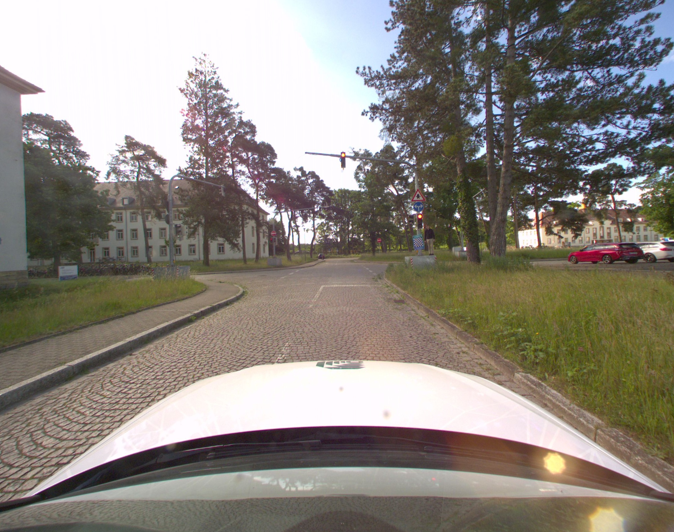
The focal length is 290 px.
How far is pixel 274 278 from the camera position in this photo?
63.2 ft

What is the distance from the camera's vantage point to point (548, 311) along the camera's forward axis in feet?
15.2

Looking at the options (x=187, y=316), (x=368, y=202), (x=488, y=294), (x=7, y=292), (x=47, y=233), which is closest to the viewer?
(x=488, y=294)

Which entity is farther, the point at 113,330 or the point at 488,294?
the point at 113,330

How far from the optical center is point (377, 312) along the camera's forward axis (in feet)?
24.3

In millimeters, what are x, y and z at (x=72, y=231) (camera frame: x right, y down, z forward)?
(-26915, -3529, 29032)

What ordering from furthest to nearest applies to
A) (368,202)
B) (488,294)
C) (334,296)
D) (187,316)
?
(368,202) > (334,296) > (187,316) > (488,294)

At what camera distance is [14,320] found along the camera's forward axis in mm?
6147

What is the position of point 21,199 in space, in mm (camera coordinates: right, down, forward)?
(-18671, -3888, 16776)

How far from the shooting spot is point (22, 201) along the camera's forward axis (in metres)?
16.8

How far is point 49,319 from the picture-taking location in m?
6.25

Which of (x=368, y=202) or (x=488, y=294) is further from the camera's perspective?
(x=368, y=202)

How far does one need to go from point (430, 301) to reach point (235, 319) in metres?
5.04

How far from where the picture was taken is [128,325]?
20.7 feet

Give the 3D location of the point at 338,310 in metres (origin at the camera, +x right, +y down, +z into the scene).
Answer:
(0.05, 1.13, 7.47)

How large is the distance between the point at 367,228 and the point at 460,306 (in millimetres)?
40261

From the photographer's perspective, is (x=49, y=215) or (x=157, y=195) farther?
(x=157, y=195)

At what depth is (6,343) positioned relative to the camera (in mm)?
4940

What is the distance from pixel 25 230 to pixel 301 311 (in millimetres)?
20446

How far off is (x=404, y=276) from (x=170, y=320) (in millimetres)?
9015

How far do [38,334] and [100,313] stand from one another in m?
1.67

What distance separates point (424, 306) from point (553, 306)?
3298 mm

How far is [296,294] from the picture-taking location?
35.5 ft
